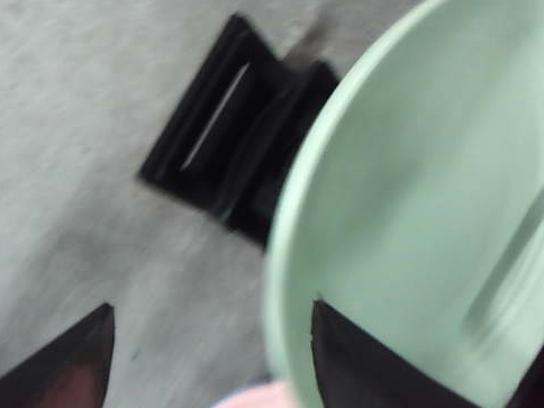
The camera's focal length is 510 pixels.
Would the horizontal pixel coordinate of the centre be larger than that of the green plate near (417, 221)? no
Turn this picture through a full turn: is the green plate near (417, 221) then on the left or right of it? right
